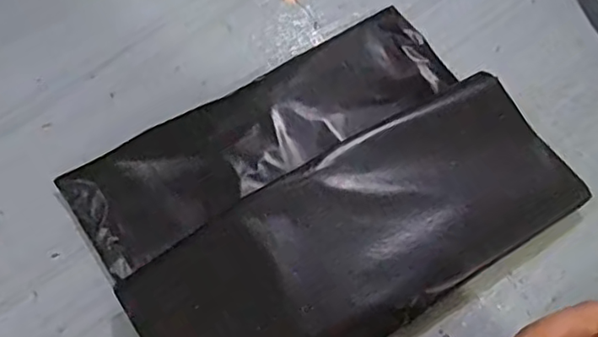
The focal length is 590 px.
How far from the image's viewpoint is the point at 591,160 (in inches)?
16.07

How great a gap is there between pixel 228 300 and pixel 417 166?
0.144 meters

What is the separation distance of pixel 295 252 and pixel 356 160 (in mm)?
71

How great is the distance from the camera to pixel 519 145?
388 mm

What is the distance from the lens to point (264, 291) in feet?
1.128

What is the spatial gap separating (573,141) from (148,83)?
306 millimetres

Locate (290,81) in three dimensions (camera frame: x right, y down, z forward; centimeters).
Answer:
(-0.5, -5.9, 41.5)

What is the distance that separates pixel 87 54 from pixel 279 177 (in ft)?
0.630

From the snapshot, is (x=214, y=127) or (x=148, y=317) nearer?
(x=148, y=317)

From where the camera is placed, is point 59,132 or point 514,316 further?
point 59,132

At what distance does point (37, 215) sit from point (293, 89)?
0.607 feet

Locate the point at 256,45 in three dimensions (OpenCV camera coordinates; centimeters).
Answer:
(-3.1, -9.1, 45.6)

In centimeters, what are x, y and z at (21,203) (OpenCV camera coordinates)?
(-17.9, 2.3, 39.0)

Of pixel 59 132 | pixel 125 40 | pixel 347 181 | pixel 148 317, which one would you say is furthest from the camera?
pixel 125 40

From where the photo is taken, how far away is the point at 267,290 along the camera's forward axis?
344 mm

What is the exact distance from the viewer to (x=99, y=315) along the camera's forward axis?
35.1 centimetres

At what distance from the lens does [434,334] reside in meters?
0.345

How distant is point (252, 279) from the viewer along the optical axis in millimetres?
346

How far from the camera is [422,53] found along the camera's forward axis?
44.3cm

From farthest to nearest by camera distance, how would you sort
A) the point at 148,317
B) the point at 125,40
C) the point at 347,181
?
the point at 125,40, the point at 347,181, the point at 148,317

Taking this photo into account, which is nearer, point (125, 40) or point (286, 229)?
point (286, 229)

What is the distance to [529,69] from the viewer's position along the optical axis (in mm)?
448

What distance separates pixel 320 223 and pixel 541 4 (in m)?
0.276
